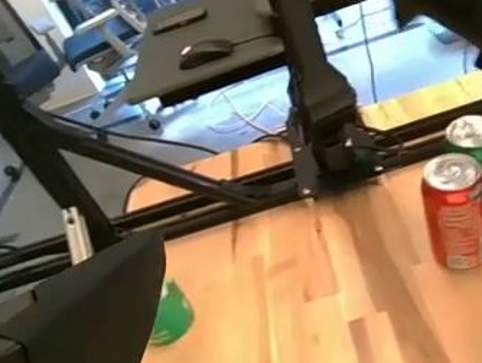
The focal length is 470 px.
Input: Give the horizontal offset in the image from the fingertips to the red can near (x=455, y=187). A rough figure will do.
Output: Right 14 cm
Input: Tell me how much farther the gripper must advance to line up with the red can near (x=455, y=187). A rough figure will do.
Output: 32 cm
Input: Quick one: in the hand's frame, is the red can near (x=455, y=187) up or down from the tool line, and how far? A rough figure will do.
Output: Down 12 cm
